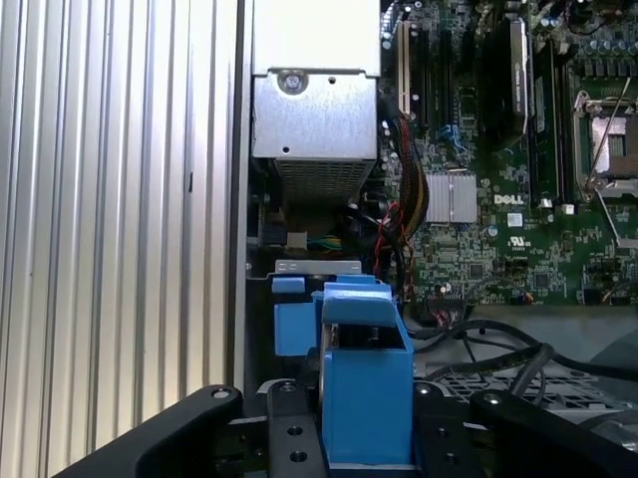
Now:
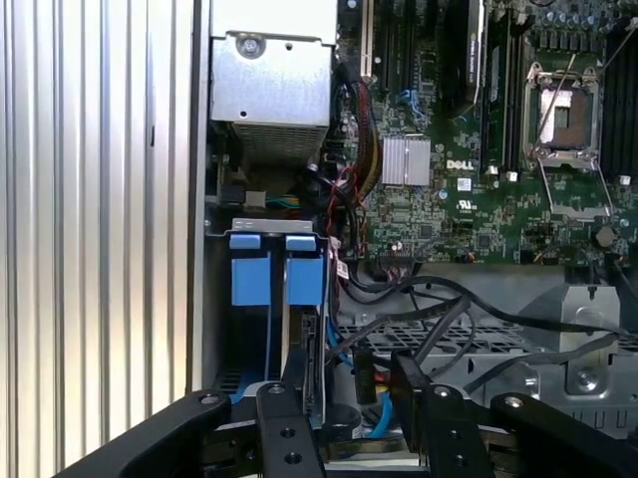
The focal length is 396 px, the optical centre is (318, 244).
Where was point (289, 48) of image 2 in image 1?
[332, 82]
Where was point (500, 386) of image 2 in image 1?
hidden
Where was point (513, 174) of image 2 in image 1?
[570, 207]
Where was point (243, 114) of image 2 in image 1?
[286, 149]
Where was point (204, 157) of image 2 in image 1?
[246, 197]
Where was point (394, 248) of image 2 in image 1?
[443, 290]
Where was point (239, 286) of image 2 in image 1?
[283, 333]
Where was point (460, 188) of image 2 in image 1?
[510, 224]
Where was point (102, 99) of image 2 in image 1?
[143, 148]
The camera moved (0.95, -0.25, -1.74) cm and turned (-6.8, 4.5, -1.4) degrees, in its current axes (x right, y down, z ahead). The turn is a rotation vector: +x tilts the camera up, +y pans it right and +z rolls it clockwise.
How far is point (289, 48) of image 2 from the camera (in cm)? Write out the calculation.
Match in image 1: (332, 82)
Lens distortion: small
With the camera's turn undone = (332, 82) rotated by (6.8, -4.5, 1.4) degrees = (306, 24)
Shift in y = 24 - 48 = -24 px
Pixels from centre = 24 - 244 = -220 px
Depth = (focal length * move down - pixels from centre * move ahead) / shift = (396 * (-0.25) - (-220) * (-1.74)) / (-24) = (-99 - 382.8) / (-24) = -481.8 / (-24) = 20.1 cm
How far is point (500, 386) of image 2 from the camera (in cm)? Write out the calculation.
Match in image 1: hidden, so can't triangulate
Estimated depth ~ 27.5 cm
